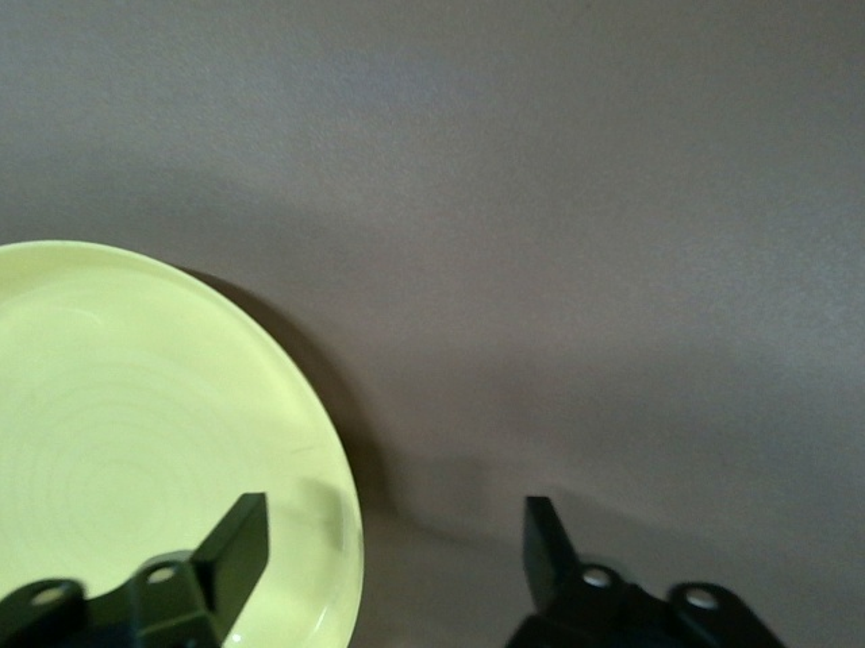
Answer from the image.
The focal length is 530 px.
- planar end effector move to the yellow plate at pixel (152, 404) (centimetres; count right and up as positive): (-8.5, 3.2)
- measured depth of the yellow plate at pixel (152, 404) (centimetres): 17.6
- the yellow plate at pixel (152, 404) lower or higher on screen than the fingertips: higher
